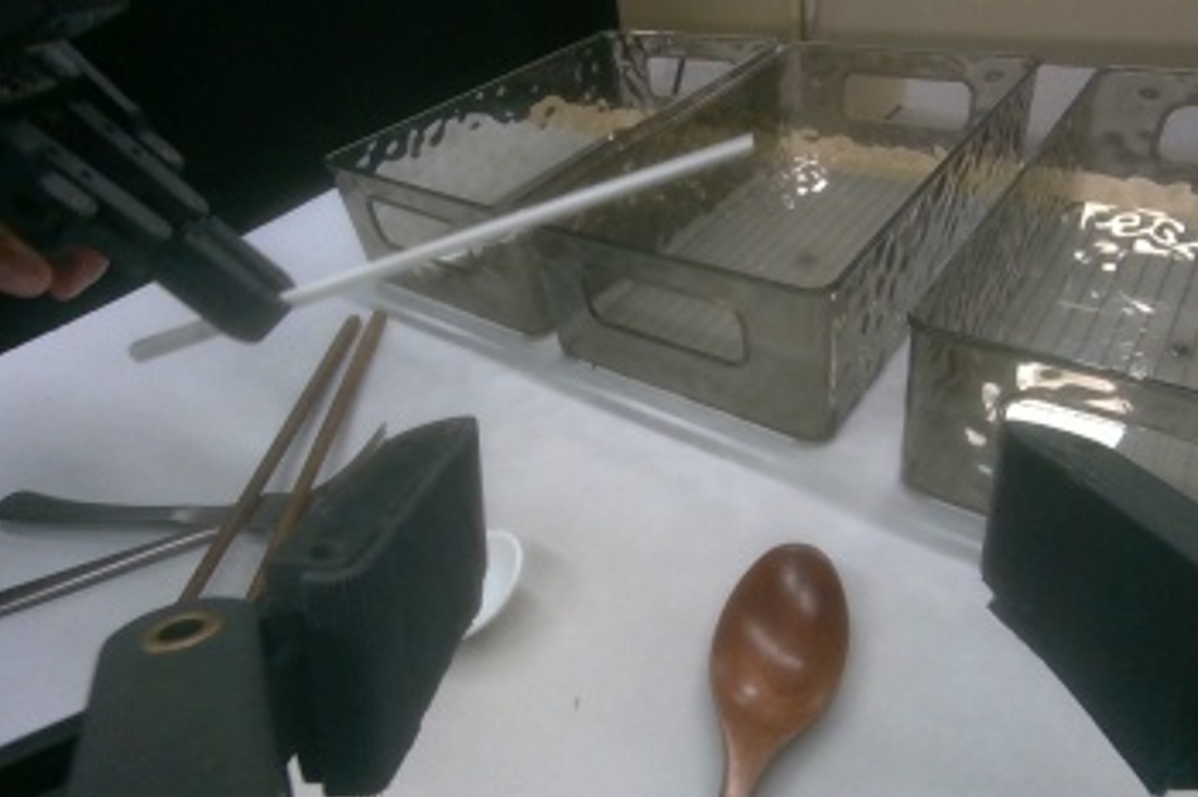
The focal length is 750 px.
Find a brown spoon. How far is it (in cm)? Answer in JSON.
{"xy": [782, 641], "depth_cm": 22.7}
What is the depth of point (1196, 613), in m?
0.06
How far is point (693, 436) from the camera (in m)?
0.32
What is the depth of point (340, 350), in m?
0.41
